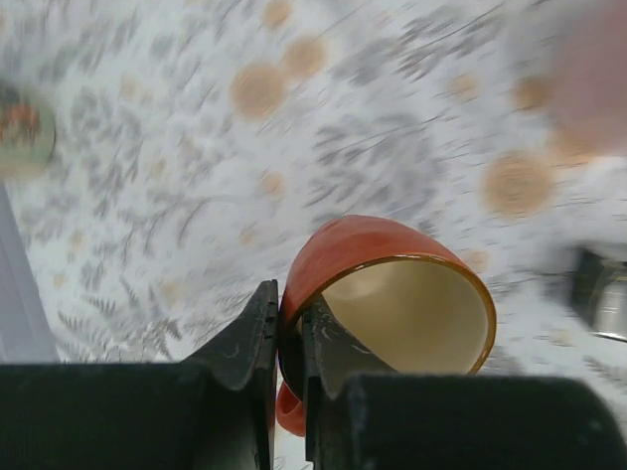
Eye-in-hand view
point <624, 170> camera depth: 249 millimeters.
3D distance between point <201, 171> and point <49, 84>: 162 millimeters.
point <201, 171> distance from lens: 315 millimeters.
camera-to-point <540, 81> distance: 258 millimeters.
